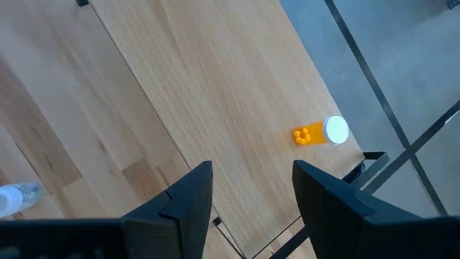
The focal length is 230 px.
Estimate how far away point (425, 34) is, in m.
1.98
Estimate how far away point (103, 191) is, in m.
0.33
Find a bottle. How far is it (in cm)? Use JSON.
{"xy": [19, 194], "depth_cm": 25.9}
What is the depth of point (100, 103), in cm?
34.0
